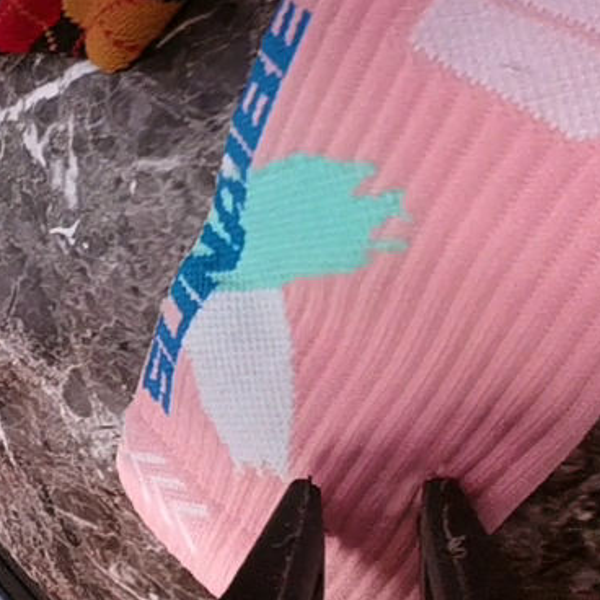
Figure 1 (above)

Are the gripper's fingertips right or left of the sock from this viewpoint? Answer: left
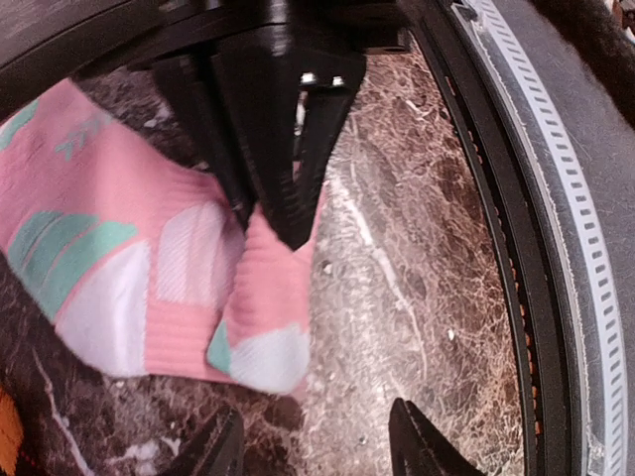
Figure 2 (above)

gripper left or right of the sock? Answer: right
